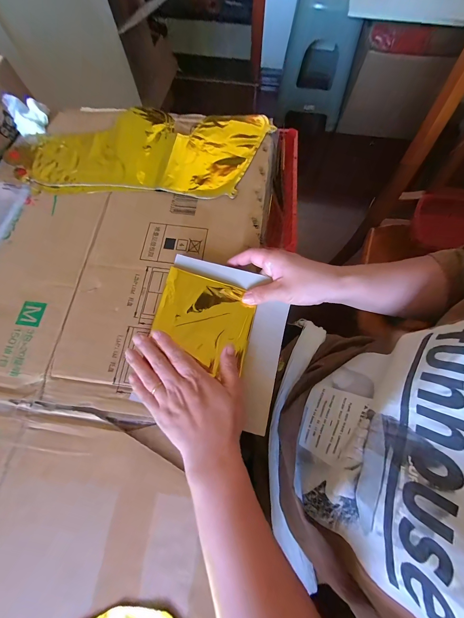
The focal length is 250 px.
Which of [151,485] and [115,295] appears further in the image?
[115,295]

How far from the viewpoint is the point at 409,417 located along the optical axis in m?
0.193

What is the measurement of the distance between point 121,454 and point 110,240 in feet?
0.937

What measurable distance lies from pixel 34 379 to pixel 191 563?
270mm

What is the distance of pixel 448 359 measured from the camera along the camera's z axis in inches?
7.41

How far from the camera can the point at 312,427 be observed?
13.10 inches

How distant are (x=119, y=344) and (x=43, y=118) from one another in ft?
1.496

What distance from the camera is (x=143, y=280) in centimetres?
34.4

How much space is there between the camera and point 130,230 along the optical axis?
36.9cm

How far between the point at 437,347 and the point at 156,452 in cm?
29.5

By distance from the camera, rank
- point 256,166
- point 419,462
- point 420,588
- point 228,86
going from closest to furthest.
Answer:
point 420,588
point 419,462
point 256,166
point 228,86

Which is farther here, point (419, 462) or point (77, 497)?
point (77, 497)

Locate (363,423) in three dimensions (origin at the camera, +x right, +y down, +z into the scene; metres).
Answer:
(0.126, 0.109, 0.235)

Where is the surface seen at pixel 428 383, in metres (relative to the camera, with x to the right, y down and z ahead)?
(0.154, 0.059, 0.192)

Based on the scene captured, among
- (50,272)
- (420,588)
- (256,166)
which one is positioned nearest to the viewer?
(420,588)

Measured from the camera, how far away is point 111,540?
0.835ft

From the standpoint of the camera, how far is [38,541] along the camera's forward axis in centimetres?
24.9

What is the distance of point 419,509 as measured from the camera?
158 millimetres

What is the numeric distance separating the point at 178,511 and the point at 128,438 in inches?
3.63

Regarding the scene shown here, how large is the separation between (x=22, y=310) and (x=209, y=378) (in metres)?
0.282

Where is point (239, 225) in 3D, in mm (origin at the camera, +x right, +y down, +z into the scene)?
(11, -128, 378)

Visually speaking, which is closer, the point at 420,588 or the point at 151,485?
the point at 420,588

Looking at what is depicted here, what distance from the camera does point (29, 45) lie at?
102.5 centimetres
